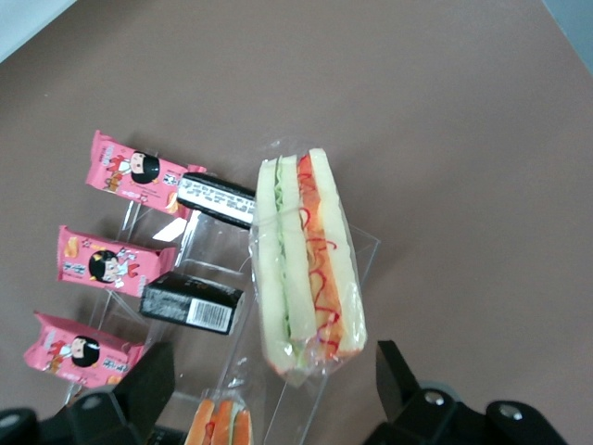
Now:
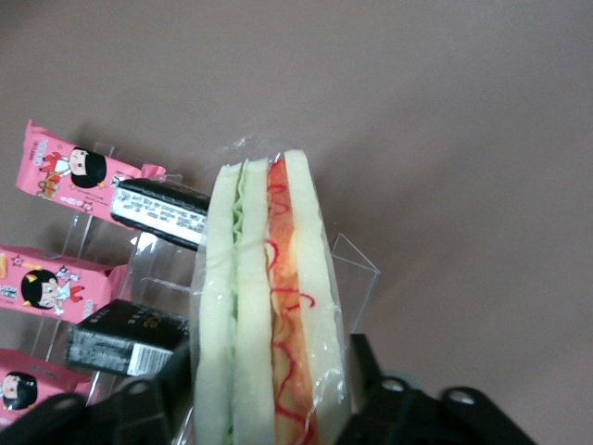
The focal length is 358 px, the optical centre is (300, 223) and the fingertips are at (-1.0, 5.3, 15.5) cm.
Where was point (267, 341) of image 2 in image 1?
[306, 269]
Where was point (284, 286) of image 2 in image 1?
[315, 237]
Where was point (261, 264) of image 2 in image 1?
[298, 224]
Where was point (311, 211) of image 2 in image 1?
[331, 189]
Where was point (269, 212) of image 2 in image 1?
[300, 191]
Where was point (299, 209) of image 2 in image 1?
[323, 188]
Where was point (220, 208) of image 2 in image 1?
[265, 188]
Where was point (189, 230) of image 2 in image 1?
[236, 210]
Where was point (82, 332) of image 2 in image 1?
[152, 289]
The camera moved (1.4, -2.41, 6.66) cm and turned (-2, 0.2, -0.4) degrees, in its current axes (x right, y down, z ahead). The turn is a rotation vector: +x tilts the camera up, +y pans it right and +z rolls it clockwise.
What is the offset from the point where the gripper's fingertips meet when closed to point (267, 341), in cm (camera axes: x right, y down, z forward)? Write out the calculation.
Same point in image 1: (306, 269)
Lens distortion: small
With the camera's turn undone = (306, 269) rotated by (2, -0.2, 0.4) degrees = (304, 256)
Disparity in y = 256 - 341 = -85 px
Pixels from centre = 256 - 223 = 33 px
Depth = (focal length * move down - pixels from centre * move ahead) / disparity = (358 * (-2.41) - 33 * 6.66) / (-85) = (-862.78 - 219.78) / (-85) = -1082.56 / (-85) = 12.7 cm
Right of the camera = (x - centre x) * depth / focal length = (267 - 300) * 12.7 / 358 = -1.2 cm
Down from the camera = (y - centre y) * depth / focal length = (341 - 223) * 12.7 / 358 = 4.2 cm
From the fingertips = (right, down, depth) - fingertips = (-1.2, 4.2, 12.7) - (-1.0, 5.3, 15.5) = (-0.2, -1.1, -2.8) cm
Between the fingers? maybe
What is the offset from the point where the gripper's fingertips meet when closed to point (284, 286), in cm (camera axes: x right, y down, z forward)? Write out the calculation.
Same point in image 1: (315, 237)
Lens distortion: small
With the camera's turn undone = (315, 237) rotated by (2, -0.2, 0.4) degrees = (314, 225)
Disparity in y = 225 - 286 = -61 px
Pixels from centre = 225 - 223 = 2 px
Depth = (focal length * move down - pixels from centre * move ahead) / disparity = (358 * (-2.41) - 2 * 6.66) / (-61) = (-862.78 - 13.32) / (-61) = -876.1 / (-61) = 14.4 cm
Right of the camera = (x - centre x) * depth / focal length = (284 - 300) * 14.4 / 358 = -0.6 cm
Down from the camera = (y - centre y) * depth / focal length = (286 - 223) * 14.4 / 358 = 2.5 cm
From the fingertips = (right, down, depth) - fingertips = (-0.6, 2.5, 14.4) - (-1.0, 5.3, 15.5) = (0.4, -2.8, -1.1) cm
Between the fingers? no
